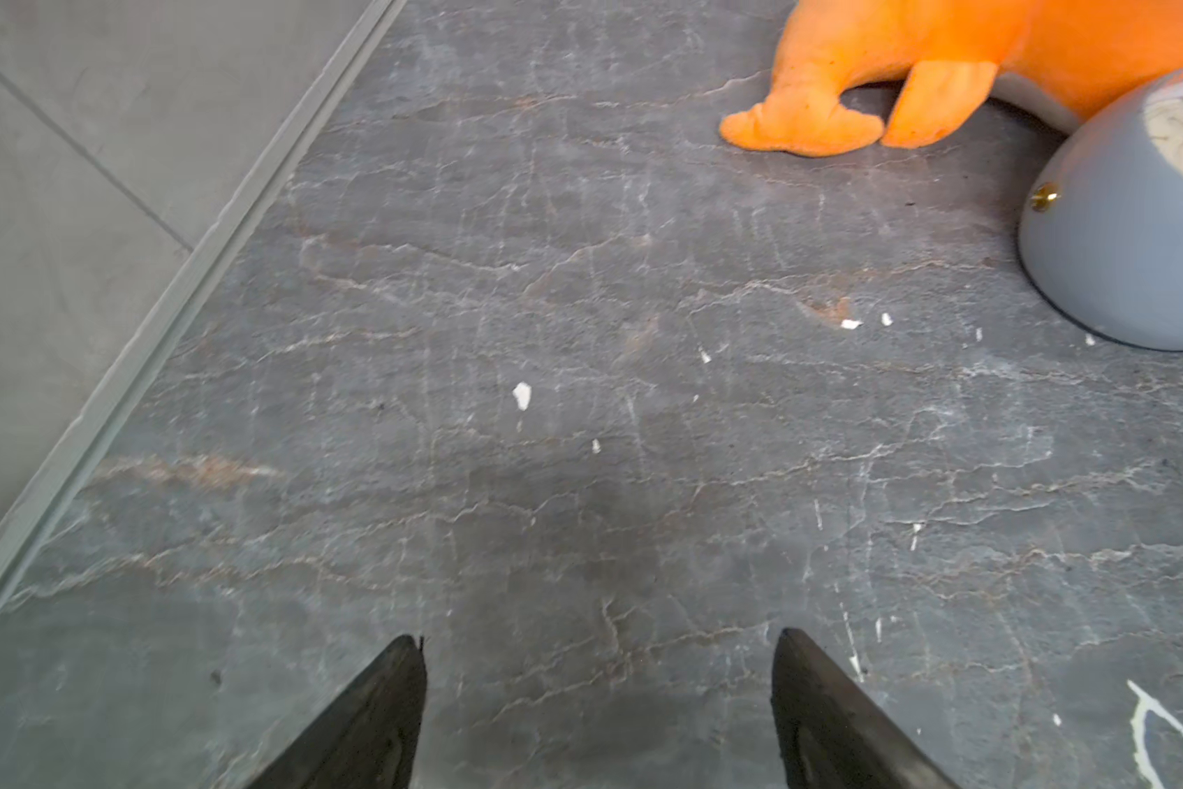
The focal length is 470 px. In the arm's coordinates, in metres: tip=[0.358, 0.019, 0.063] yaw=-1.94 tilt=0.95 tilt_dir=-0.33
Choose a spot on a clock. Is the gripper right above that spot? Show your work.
Clock: pixel (1144, 216)
Going straight down, the gripper lands at: (604, 664)
Error right in the picture: about 0.175 m
Error up in the picture: about 0.117 m
Picture right, in the arm's axes = (cos(yaw), sin(yaw)) = (cos(-1.94), sin(-1.94)) = (-0.361, -0.933)
Picture up, in the arm's axes = (-sin(yaw), cos(yaw)) = (0.933, -0.361)
Move = error right * picture right + error up * picture up = 0.175 * (-0.361, -0.933) + 0.117 * (0.933, -0.361) = (0.046, -0.206) m
Target = tip + move = (0.358, 0.019) + (0.046, -0.206) = (0.404, -0.187) m
Distance to move = sqrt(0.046^2 + (-0.206)^2) = 0.211 m
Lined up (within 0.02 m)? 0.211 >= 0.02, so no
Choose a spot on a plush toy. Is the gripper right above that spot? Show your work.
Plush toy: pixel (1056, 56)
Going straight down, the gripper lands at: (604, 664)
Error right in the picture: about 0.184 m
Error up in the picture: about 0.201 m
Picture right, in the arm's axes = (cos(yaw), sin(yaw)) = (cos(-1.94), sin(-1.94)) = (-0.361, -0.933)
Picture up, in the arm's axes = (-sin(yaw), cos(yaw)) = (0.933, -0.361)
Move = error right * picture right + error up * picture up = 0.184 * (-0.361, -0.933) + 0.201 * (0.933, -0.361) = (0.121, -0.244) m
Target = tip + move = (0.358, 0.019) + (0.121, -0.244) = (0.479, -0.225) m
Distance to move = sqrt(0.121^2 + (-0.244)^2) = 0.272 m
Lined up (within 0.02 m)? 0.272 >= 0.02, so no
